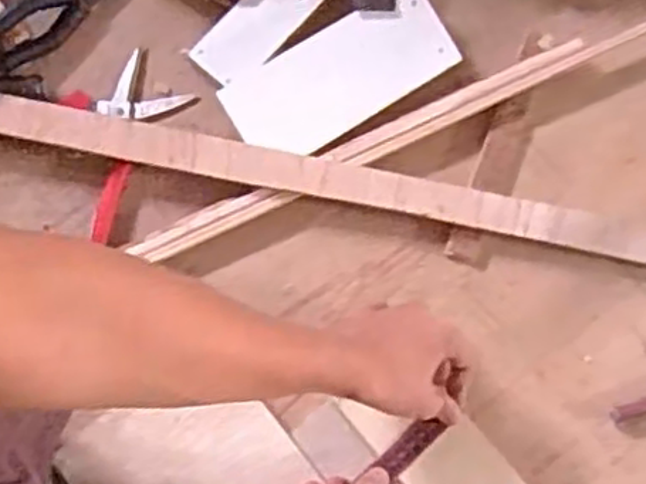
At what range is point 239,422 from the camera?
65.7cm

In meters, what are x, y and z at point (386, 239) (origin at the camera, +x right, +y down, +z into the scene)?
(0.052, -0.003, 0.699)

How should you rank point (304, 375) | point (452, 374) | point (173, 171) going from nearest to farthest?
point (304, 375)
point (452, 374)
point (173, 171)

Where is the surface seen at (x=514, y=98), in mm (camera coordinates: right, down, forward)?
(163, -122, 721)

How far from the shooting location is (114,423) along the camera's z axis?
651 millimetres

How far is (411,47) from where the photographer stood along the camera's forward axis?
713 mm

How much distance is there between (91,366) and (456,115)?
427 millimetres

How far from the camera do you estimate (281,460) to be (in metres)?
0.66

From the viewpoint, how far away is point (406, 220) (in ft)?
2.29

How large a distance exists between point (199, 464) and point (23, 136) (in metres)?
0.29

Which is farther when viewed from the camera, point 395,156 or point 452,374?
point 395,156

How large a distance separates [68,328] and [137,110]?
38.0 centimetres

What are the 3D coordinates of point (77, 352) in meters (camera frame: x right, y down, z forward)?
(-0.108, 0.048, 0.377)

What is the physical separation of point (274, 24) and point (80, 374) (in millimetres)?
416

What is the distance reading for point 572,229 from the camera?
690 mm

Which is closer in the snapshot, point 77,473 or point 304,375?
point 304,375

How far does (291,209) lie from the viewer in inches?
27.42

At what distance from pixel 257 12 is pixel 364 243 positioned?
21.7cm

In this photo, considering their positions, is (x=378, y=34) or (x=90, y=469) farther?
(x=378, y=34)

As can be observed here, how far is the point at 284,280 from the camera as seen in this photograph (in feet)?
2.31

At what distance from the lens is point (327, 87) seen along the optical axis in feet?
2.33

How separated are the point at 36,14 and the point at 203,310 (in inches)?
15.91

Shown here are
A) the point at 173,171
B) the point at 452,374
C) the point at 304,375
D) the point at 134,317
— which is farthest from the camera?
the point at 173,171
